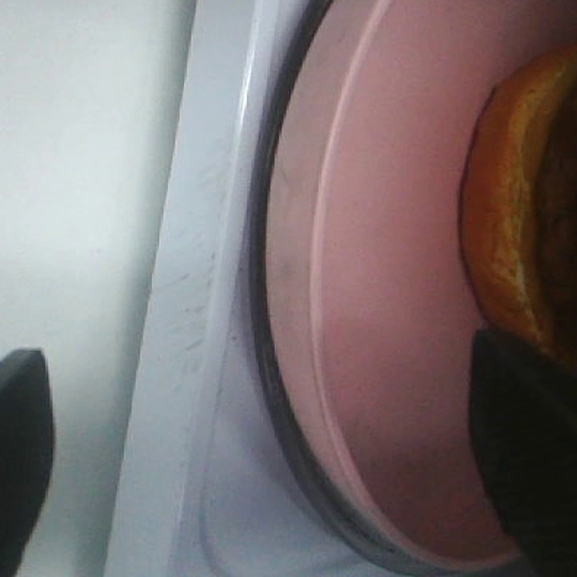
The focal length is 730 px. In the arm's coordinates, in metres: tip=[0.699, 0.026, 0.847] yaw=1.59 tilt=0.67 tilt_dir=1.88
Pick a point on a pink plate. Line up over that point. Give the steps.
Pink plate: at (368, 227)
Going straight down, the gripper lands at: (22, 258)
Offset right in the picture ≈ 0.098 m
Offset up in the picture ≈ 0.002 m
Picture right, in the arm's axes = (cos(yaw), sin(yaw)) = (cos(1.59), sin(1.59)) = (-0.019, 1.000)
Picture up, in the arm's axes = (-sin(yaw), cos(yaw)) = (-1.000, -0.019)
Move = offset right × picture right + offset up × picture up = 0.098 × (-0.019, 1.000) + 0.002 × (-1.000, -0.019) = (-0.004, 0.098) m
Target = tip + move = (0.699, 0.026) + (-0.004, 0.098) = (0.695, 0.124) m
Distance to move = √((-0.004)² + 0.098²) = 0.098 m
Lined up before moving (within 0.02 m)? 0.098 ≥ 0.02, so no
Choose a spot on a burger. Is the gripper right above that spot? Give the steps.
Burger: at (564, 219)
Going straight down, the gripper lands at: (22, 258)
Offset right in the picture ≈ 0.148 m
Offset up in the picture ≈ 0.005 m
Picture right, in the arm's axes = (cos(yaw), sin(yaw)) = (cos(1.59), sin(1.59)) = (-0.019, 1.000)
Picture up, in the arm's axes = (-sin(yaw), cos(yaw)) = (-1.000, -0.019)
Move = offset right × picture right + offset up × picture up = 0.148 × (-0.019, 1.000) + 0.005 × (-1.000, -0.019) = (-0.008, 0.148) m
Target = tip + move = (0.699, 0.026) + (-0.008, 0.148) = (0.691, 0.174) m
Distance to move = √((-0.008)² + 0.148²) = 0.148 m
Lined up (within 0.02 m)? 0.148 ≥ 0.02, so no
